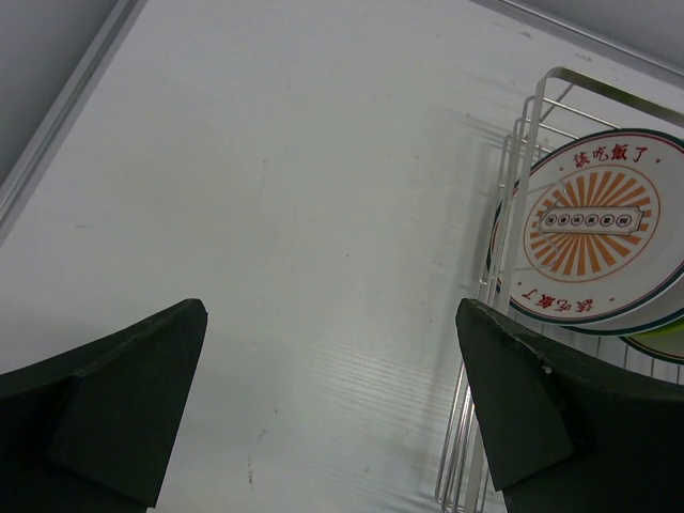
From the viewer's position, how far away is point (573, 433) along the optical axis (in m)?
0.07

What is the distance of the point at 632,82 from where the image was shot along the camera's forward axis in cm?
52.3

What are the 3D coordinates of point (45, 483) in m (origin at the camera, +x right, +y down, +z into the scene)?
(-0.053, 0.039, 0.073)

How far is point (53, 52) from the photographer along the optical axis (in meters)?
0.42

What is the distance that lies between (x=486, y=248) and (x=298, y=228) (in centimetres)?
18.9

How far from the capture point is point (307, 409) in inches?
13.97

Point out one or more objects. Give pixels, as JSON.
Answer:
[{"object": "rack", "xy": [502, 246]}]

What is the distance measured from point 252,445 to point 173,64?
0.37 meters

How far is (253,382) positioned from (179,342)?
0.24 metres

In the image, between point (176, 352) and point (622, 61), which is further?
point (622, 61)

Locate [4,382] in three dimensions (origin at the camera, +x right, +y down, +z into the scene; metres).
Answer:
(-0.064, 0.022, 0.078)

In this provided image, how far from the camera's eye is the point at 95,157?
0.38m

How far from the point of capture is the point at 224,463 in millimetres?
334

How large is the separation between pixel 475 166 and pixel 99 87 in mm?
387

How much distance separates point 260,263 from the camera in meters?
0.38

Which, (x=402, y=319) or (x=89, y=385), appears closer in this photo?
(x=89, y=385)

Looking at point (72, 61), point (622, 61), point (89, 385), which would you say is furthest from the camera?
point (622, 61)

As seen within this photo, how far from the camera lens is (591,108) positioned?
1.636 feet
